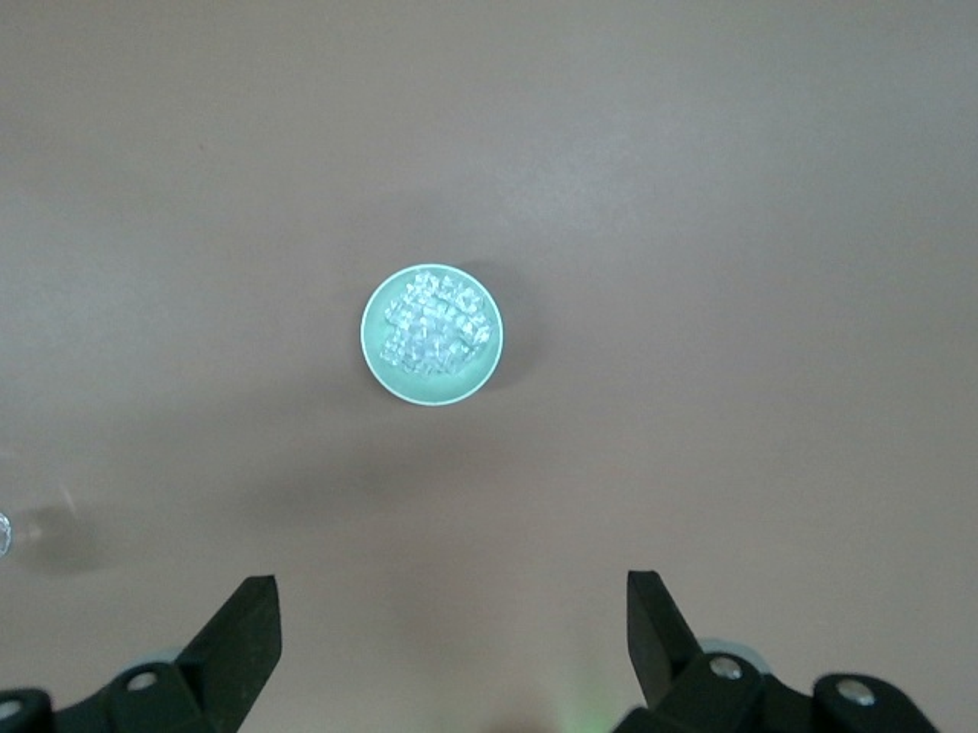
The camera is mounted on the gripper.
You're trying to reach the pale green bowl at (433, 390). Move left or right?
left
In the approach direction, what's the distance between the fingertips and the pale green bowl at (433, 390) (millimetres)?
425 mm
